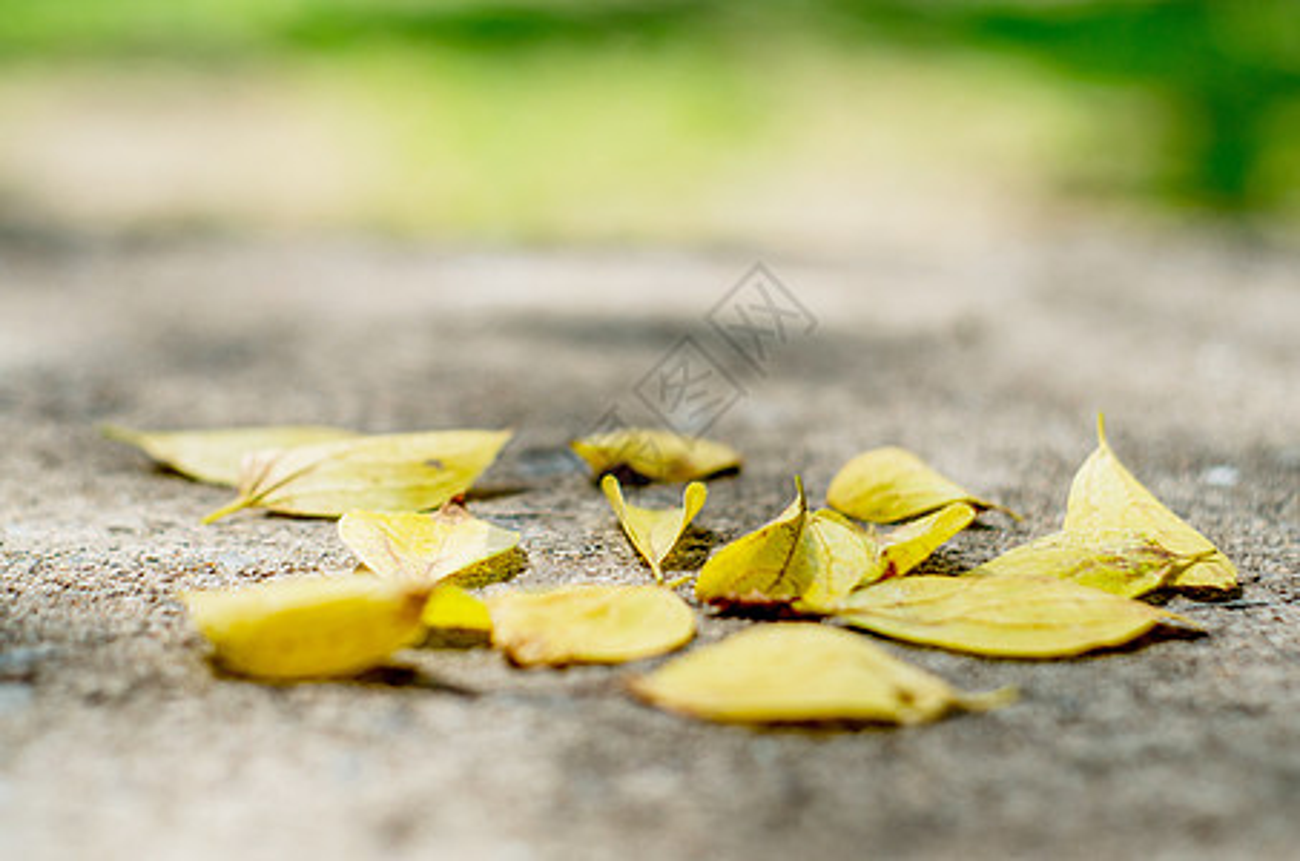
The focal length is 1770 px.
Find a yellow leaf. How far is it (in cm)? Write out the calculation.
Position in the image: (802, 681)
Endpoints: (632, 681), (1011, 693)
Span in pixels = √((1011 − 632)² + (693 − 681)²) = 379 px
Actual span ≈ 5.3 cm
Depth = focal length × actual span / span in pixels = 1770 × 5.3 / 379 = 24.8 cm
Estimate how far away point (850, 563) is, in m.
0.29
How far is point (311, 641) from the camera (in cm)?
25.5
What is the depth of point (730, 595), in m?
0.28
